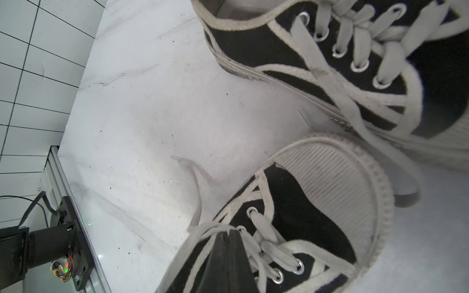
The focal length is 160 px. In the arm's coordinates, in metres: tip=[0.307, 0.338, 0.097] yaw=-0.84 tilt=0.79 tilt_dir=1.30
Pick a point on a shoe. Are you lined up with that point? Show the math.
Shoe: at (310, 213)
Going straight down, the gripper lands at: (250, 225)
Gap right in the image ≈ 0.040 m
Gap up in the image ≈ 0.011 m
Image right, in the arm's axes = (cos(yaw), sin(yaw)) = (cos(-0.84), sin(-0.84)) = (0.667, -0.745)
Image up, in the arm's axes = (-sin(yaw), cos(yaw)) = (0.745, 0.667)
Move = gap right * image right + gap up * image up = 0.040 * (0.667, -0.745) + 0.011 * (0.745, 0.667) = (0.035, -0.022) m
Goal = tip + move = (0.307, 0.338) + (0.035, -0.022) = (0.342, 0.316) m
Length of the move = sqrt(0.035^2 + (-0.022)^2) = 0.041 m
Lined up (within 0.02 m)? 0.041 >= 0.02, so no
